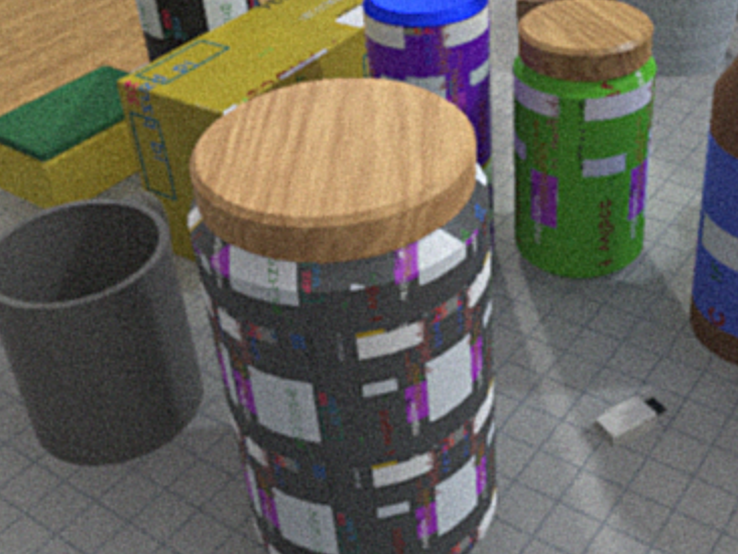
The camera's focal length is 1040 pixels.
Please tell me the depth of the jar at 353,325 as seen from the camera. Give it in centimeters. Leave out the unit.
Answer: 27.9
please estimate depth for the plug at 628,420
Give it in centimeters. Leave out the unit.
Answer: 39.5
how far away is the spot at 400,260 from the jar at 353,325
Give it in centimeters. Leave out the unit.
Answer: 2.1
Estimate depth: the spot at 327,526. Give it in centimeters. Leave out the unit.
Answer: 33.0
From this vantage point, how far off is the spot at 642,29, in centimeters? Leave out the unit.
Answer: 41.5
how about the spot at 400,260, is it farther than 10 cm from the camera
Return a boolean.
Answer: True
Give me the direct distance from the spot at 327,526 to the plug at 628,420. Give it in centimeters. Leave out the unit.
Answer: 13.0
